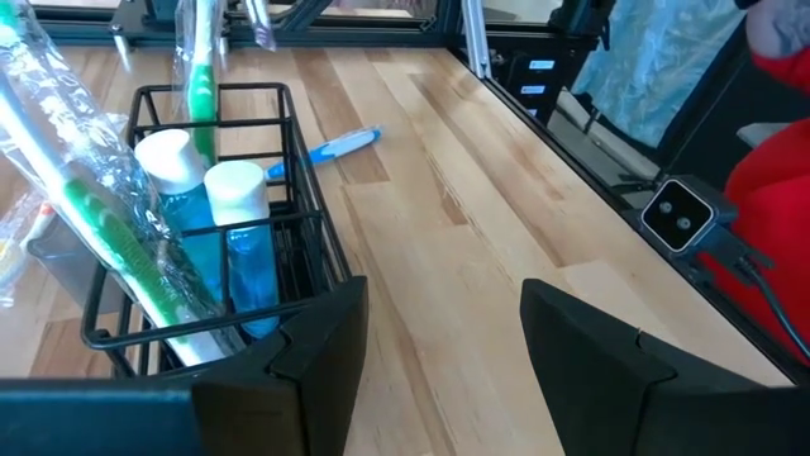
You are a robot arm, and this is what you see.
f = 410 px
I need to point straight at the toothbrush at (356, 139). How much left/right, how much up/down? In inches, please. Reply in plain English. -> Correction is 2.3 inches to the left and 0.2 inches up.
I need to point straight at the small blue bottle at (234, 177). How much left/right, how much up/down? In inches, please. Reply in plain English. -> Correction is 3.1 inches to the left and 0.8 inches up.
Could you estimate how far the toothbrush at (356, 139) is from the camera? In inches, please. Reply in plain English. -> The toothbrush at (356, 139) sits about 14.7 inches away.
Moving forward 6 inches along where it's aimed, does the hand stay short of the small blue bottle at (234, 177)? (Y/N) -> N.
